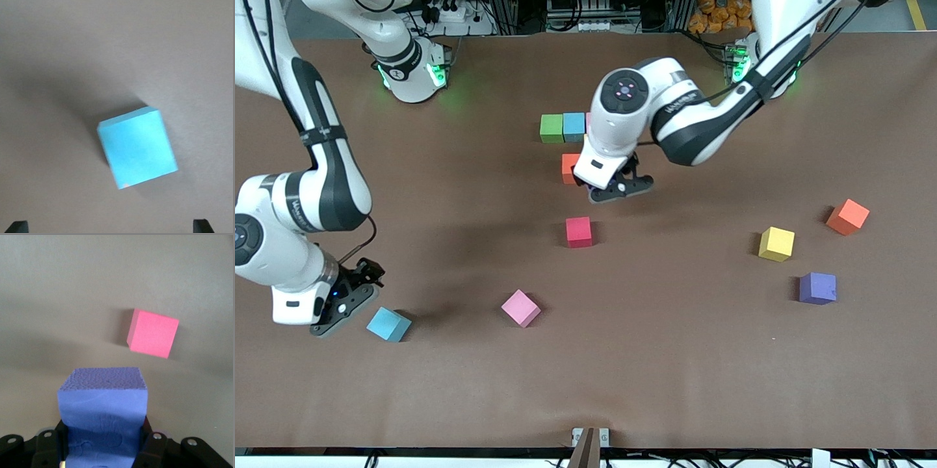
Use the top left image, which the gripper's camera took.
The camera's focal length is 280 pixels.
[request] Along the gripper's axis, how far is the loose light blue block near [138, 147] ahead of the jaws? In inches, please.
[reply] The loose light blue block near [138, 147]: 3.9 in.
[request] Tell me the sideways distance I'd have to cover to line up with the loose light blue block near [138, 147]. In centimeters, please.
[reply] About 2.0 cm to the right.
